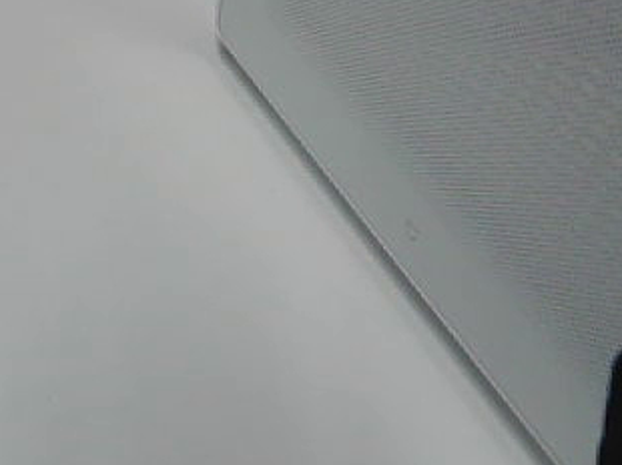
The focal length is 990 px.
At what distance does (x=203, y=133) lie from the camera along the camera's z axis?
488 millimetres

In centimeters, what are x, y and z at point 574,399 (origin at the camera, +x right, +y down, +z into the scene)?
(9.4, 6.0, 37.5)

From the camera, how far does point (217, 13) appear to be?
516mm

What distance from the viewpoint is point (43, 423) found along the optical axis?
37.6 cm

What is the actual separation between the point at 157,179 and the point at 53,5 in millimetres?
141

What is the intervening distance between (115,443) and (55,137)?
0.543ft

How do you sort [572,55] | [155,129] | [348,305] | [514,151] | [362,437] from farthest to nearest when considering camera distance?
[155,129], [348,305], [362,437], [514,151], [572,55]

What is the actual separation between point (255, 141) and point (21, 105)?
0.390ft

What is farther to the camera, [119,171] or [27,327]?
[119,171]

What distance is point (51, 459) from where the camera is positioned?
0.367 m

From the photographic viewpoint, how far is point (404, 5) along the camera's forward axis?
14.98 inches

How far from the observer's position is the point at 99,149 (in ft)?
1.543

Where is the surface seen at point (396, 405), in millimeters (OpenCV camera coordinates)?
(33, 69, 406)

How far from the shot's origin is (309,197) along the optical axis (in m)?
0.471

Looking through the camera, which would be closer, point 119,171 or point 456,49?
point 456,49

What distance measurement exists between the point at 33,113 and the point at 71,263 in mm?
97

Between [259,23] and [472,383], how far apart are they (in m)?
0.200

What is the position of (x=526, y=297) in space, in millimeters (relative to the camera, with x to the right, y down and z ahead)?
(79, 24, 379)

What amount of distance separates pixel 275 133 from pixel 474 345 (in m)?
0.149

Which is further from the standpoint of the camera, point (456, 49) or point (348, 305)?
point (348, 305)

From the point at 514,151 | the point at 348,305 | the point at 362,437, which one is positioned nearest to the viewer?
the point at 514,151

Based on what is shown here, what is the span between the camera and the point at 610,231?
33.0cm

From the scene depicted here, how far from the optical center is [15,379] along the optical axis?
0.385m
